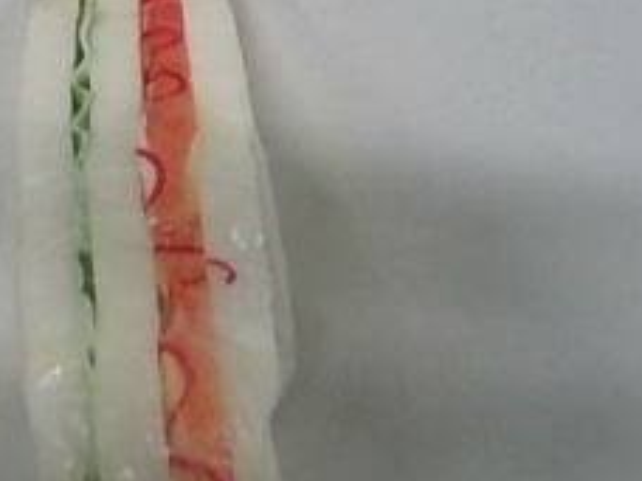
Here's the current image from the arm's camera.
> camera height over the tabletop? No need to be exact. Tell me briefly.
The camera is at 272 millimetres.
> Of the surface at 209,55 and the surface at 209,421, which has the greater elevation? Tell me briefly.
The surface at 209,421 is higher.
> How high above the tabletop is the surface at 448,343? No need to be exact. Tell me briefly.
Its height is 0 millimetres.
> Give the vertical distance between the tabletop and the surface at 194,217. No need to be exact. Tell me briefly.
Its height is 66 millimetres.
